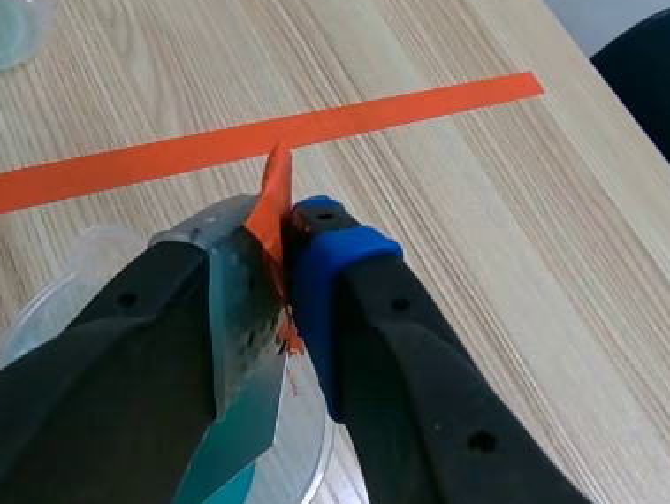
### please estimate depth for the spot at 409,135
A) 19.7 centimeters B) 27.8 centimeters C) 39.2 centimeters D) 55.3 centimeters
C

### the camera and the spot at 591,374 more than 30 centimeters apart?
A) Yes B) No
A

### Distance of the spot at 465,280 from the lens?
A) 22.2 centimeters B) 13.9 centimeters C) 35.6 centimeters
C

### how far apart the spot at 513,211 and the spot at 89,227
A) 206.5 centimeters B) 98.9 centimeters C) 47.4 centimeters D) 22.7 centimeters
D

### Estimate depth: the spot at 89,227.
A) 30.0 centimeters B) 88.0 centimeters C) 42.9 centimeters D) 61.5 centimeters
A

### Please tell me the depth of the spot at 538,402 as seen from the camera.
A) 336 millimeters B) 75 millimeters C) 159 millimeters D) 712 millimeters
A

